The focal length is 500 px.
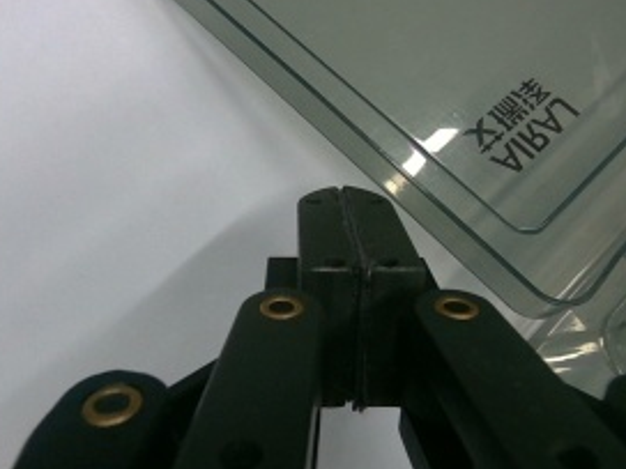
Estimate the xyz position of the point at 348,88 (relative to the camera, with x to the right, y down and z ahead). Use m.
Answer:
(0.010, -0.039, 0.135)

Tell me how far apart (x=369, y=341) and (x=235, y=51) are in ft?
0.285

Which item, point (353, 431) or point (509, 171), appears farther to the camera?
point (509, 171)

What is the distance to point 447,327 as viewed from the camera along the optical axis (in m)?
0.074

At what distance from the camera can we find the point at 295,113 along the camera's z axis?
13.1 cm

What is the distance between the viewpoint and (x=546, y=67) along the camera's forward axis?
0.147 metres

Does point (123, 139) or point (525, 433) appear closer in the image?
point (525, 433)

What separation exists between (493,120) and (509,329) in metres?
0.083

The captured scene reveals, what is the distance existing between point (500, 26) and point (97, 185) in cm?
12.2

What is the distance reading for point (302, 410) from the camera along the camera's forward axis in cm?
5.7

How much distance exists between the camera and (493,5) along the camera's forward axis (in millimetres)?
152

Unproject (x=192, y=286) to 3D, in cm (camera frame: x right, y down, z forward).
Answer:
(-2.8, 1.2, 11.4)

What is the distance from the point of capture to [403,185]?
13.0cm

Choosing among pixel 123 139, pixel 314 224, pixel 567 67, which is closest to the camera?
pixel 314 224

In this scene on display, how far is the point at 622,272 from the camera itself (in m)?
0.131

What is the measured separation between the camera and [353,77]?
0.448ft

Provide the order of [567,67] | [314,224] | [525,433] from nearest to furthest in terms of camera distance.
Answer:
[525,433] < [314,224] < [567,67]

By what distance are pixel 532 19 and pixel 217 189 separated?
109 millimetres

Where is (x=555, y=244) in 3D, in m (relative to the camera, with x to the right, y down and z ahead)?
(0.063, 0.003, 0.130)

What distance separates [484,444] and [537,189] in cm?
9.5

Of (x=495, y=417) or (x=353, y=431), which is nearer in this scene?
(x=495, y=417)

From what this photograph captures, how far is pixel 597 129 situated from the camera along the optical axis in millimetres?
143

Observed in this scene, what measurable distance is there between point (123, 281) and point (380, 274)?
6.1 cm
